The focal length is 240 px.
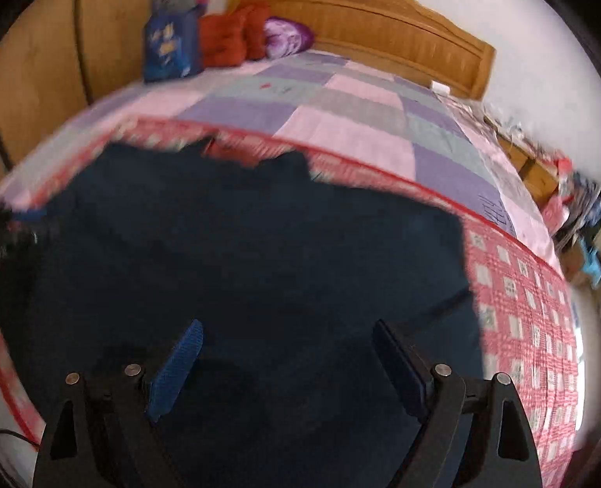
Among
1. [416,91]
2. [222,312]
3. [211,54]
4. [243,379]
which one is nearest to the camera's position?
[243,379]

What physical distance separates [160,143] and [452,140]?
0.889m

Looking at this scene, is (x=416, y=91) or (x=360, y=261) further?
(x=416, y=91)

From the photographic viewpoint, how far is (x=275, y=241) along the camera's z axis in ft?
0.827

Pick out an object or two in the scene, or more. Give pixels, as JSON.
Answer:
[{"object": "purple pillow", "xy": [289, 35]}, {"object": "checked mat", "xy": [522, 322]}, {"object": "wooden headboard", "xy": [394, 33]}]

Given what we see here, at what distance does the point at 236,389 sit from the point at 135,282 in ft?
0.487

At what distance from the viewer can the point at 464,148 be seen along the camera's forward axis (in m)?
0.648

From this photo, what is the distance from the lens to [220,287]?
21.2cm

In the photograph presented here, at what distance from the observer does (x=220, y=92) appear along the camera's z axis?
0.632 m

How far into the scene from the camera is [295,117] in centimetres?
53.7

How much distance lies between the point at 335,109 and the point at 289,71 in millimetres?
507

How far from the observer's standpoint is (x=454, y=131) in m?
0.747

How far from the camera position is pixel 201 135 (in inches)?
17.29

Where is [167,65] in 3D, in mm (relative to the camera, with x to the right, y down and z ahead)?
(-555, -775, 678)

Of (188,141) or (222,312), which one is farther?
(188,141)

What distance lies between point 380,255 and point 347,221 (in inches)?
2.30

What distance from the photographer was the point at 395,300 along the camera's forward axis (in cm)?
22.3

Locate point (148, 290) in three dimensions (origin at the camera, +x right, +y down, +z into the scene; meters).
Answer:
(-0.150, 0.045, 0.197)
